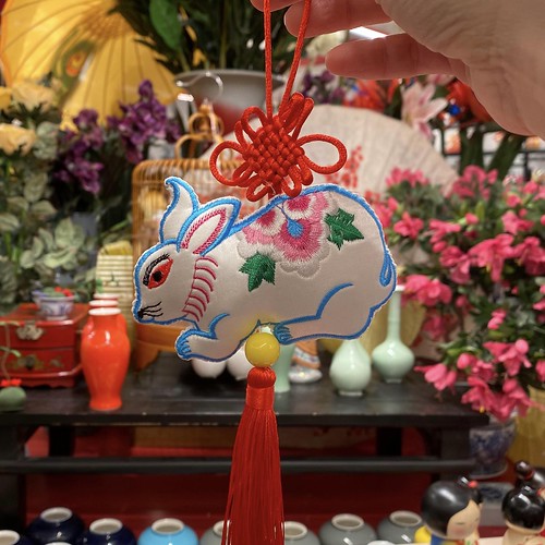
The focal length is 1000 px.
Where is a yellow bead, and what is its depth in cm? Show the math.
Position in the image: (262, 350)
Endpoints: (257, 334), (267, 366)
Span in the image = √((267 − 257)² + (366 − 334)²) = 34 px
Physical span ≈ 1.4 cm
Depth = focal length × physical span / span in the image = 1000 × 1.4 / 34 = 41.2 cm
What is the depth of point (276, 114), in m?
0.417
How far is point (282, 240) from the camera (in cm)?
42.4
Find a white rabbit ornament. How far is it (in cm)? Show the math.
Position in the image: (264, 269)
Endpoints: (135, 280), (390, 258)
Span in the image = √((390 − 135)² + (280 − 258)²) = 256 px
Physical span ≈ 10.9 cm
Depth = focal length × physical span / span in the image = 1000 × 10.9 / 256 = 42.6 cm
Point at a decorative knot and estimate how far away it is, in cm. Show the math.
Position in the image: (275, 152)
Endpoints: (214, 176), (331, 136)
Span in the image = √((331 − 214)² + (176 − 136)²) = 124 px
Physical span ≈ 5.2 cm
Depth = focal length × physical span / span in the image = 1000 × 5.2 / 124 = 41.9 cm
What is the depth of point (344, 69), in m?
0.481
